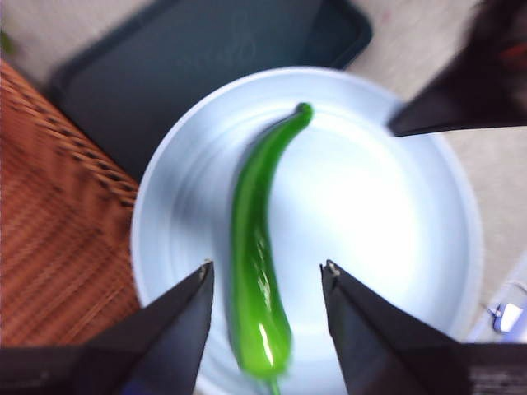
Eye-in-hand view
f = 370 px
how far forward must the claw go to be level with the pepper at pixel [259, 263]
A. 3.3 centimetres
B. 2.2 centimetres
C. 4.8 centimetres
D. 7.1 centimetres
D.
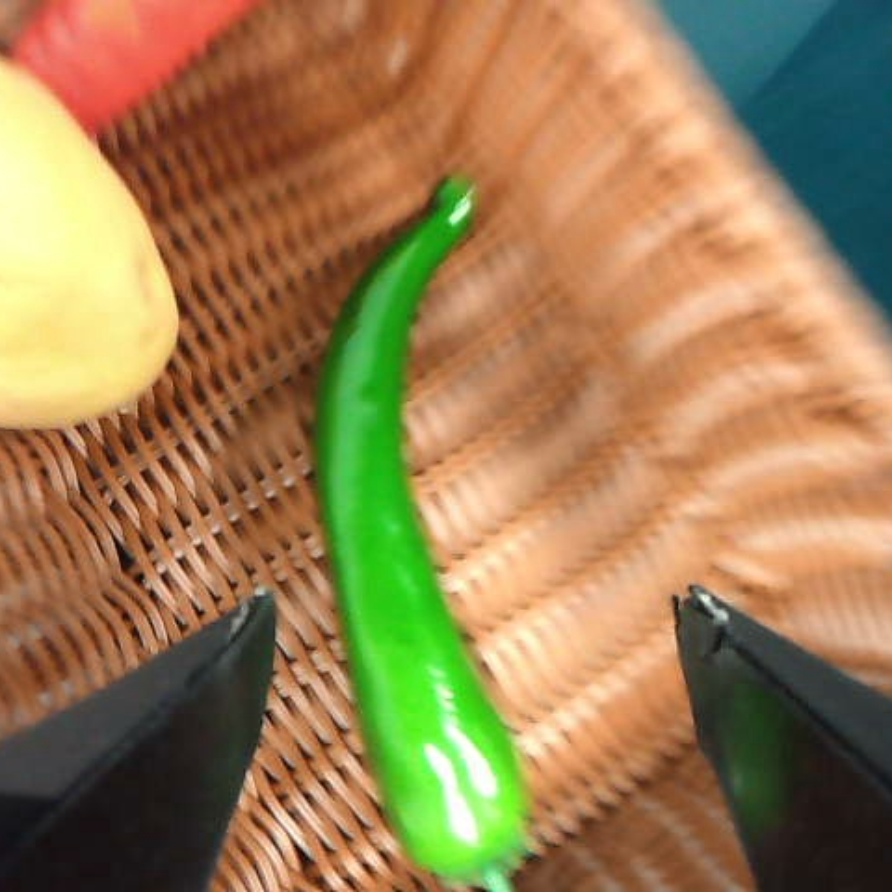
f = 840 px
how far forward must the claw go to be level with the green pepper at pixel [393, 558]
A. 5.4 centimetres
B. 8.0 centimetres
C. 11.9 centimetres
A.
